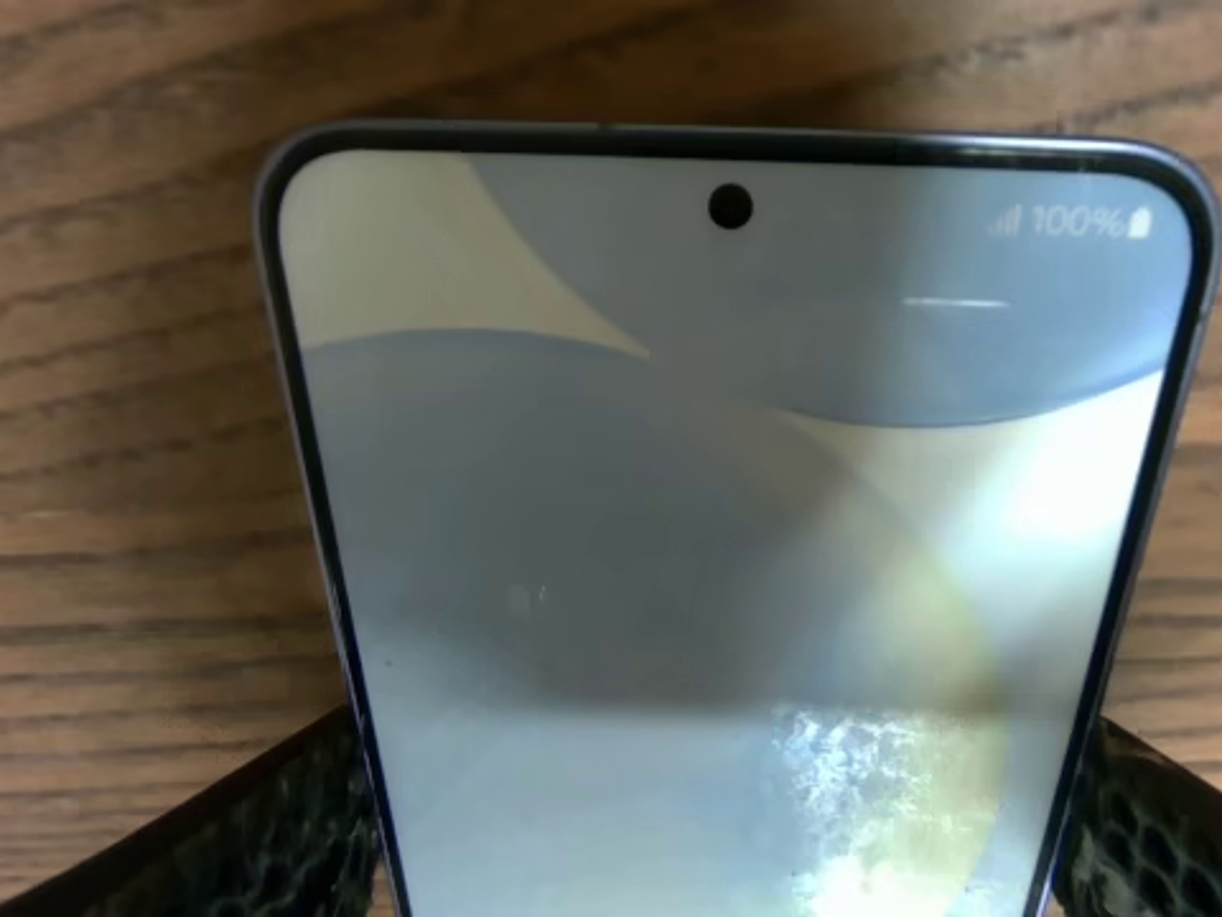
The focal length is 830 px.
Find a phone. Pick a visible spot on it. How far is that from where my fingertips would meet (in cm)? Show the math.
Where the fingertips would meet: at (724, 752), depth ≈ 9.5 cm
Phone: at (739, 383), depth ≈ 6.7 cm
Forward = object depth - fingertip depth = 6.7 - 9.5 = -2.8 cm
Right of the fingertips ≈ 0.2 cm
Down from the fingertips ≈ -4.0 cm
Straight-line distance = √(forward² + right² + down²) = √((-2.8)² + 0.2² + (-4.0)²) = 4.9 cm
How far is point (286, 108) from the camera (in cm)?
6.8
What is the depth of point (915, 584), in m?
0.07
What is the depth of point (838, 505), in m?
0.07
